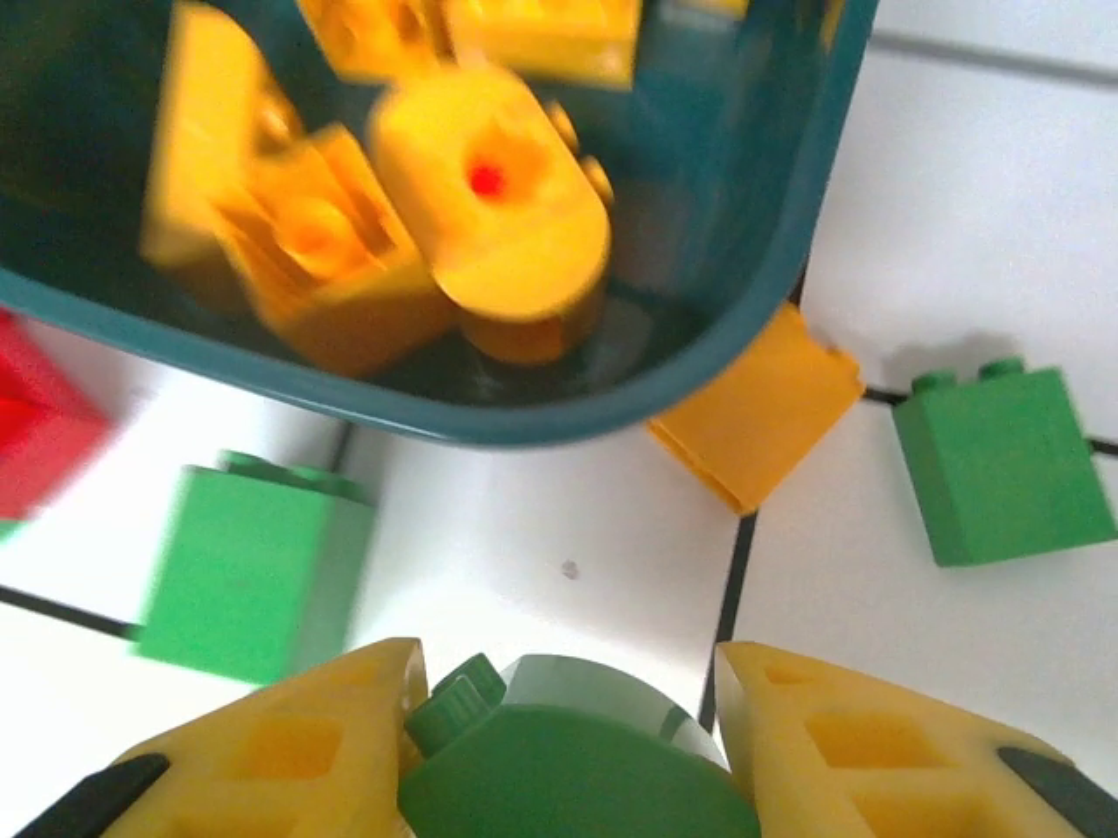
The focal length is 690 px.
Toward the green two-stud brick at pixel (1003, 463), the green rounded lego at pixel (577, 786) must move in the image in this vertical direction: up.
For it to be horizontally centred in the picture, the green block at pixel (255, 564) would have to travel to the right.
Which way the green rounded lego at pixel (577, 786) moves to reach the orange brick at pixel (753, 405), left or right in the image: right.
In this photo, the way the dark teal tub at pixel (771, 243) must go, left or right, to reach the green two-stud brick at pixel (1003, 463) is right.
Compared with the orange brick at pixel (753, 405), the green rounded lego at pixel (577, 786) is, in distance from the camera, closer.
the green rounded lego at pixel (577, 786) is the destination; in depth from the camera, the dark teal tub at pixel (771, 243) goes closer
